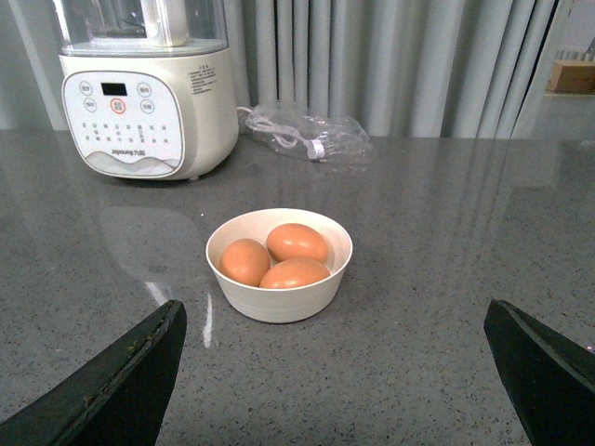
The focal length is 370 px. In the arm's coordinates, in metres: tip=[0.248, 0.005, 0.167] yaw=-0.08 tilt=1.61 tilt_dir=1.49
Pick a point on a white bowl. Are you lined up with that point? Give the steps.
White bowl: at (278, 293)
Where the gripper would land if lowered straight down: below the picture
Error right in the picture: about -0.024 m
Error up in the picture: about 0.128 m
Picture right, in the arm's axes = (cos(yaw), sin(yaw)) = (cos(-0.08), sin(-0.08)) = (0.997, -0.080)
Picture up, in the arm's axes = (-sin(yaw), cos(yaw)) = (0.080, 0.997)
Move = error right * picture right + error up * picture up = -0.024 * (0.997, -0.080) + 0.128 * (0.080, 0.997) = (-0.014, 0.130) m
New position = tip + move = (0.248, 0.005) + (-0.014, 0.130) = (0.234, 0.135) m
Length of the move = sqrt((-0.014)^2 + 0.130^2) = 0.131 m
Lined up (within 0.02 m)? 0.131 >= 0.02, so no
